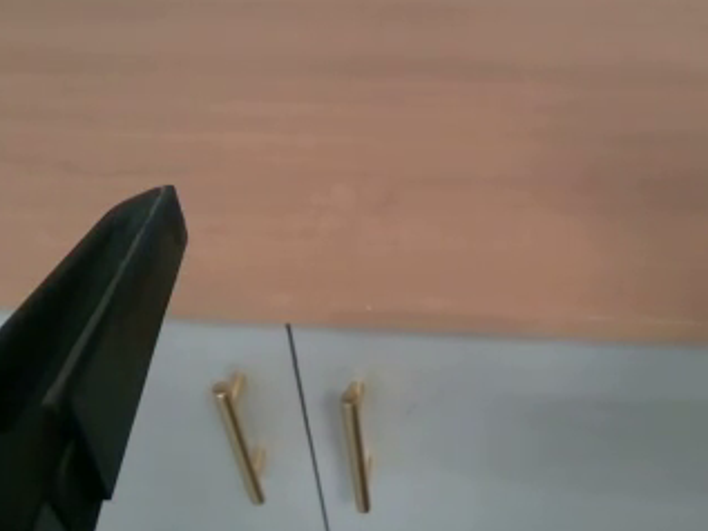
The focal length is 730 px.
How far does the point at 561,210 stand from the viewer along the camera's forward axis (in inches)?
17.70

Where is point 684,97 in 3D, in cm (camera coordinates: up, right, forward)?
(13.0, 25.4, 53.9)

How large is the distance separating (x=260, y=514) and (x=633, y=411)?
0.352 m

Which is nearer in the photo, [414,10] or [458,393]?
[458,393]

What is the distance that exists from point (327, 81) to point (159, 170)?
0.509 feet

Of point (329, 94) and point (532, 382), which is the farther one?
point (329, 94)

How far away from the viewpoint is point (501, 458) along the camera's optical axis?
21.07 inches

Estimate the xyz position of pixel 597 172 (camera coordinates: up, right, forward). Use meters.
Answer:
(0.062, 0.163, 0.476)

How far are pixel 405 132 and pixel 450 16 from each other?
19.4 cm

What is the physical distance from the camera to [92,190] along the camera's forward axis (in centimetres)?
48.8

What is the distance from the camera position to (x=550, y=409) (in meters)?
0.473

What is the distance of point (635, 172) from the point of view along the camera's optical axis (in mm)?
474

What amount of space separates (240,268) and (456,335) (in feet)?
0.427

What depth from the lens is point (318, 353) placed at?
450mm

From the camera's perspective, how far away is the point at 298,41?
2.048 ft

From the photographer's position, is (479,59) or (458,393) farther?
(479,59)

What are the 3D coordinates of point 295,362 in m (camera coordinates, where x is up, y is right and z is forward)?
(-0.060, -0.035, 0.463)

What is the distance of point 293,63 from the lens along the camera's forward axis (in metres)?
0.595

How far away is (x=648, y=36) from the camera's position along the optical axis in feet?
2.007

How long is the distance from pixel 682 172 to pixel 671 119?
0.067 metres
